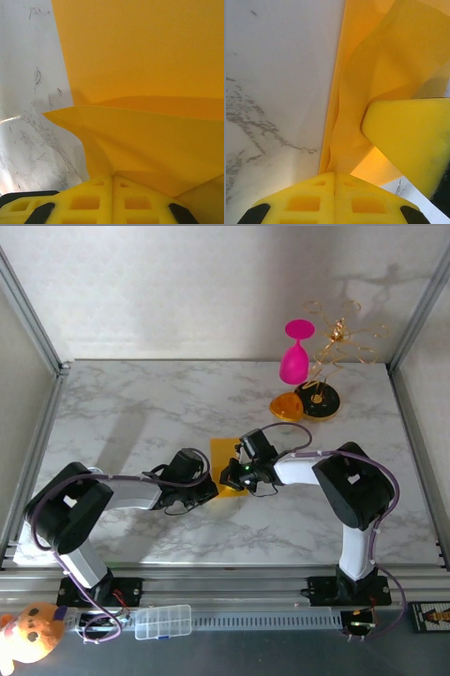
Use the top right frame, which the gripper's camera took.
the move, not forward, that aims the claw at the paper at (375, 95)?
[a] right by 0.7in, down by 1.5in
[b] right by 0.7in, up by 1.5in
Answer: b
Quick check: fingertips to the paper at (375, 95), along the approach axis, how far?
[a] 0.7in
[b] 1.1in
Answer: a
